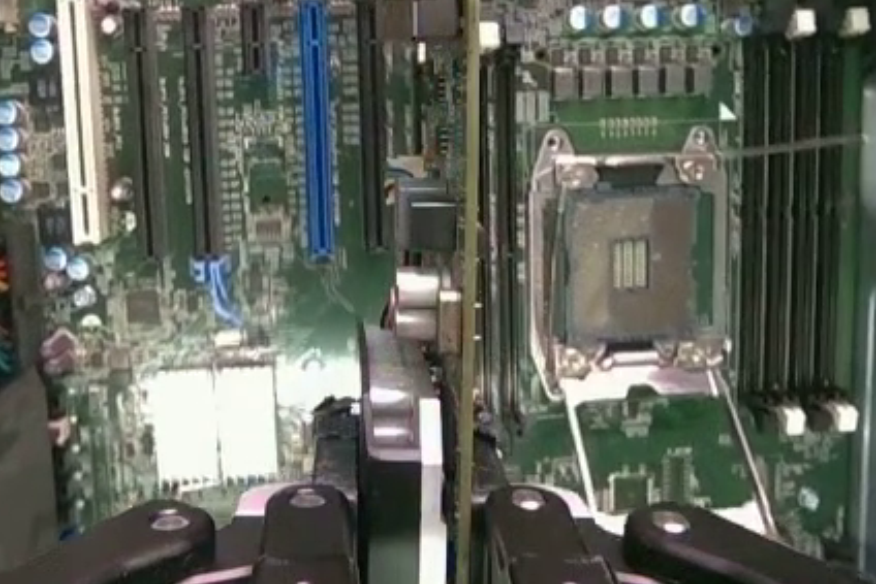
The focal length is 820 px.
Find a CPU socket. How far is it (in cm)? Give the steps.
Position in the image: (629, 261)
Edge pixels: (627, 155), (627, 393)
Size in the image = 393 - 155 = 238 px
Real size ≈ 8.8 cm
Distance from the camera = focal length · real size / size in the image = 820 · 8.8 / 238 = 30.3 cm
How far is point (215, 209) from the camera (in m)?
0.293
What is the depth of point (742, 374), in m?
0.310
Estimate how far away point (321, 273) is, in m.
0.301
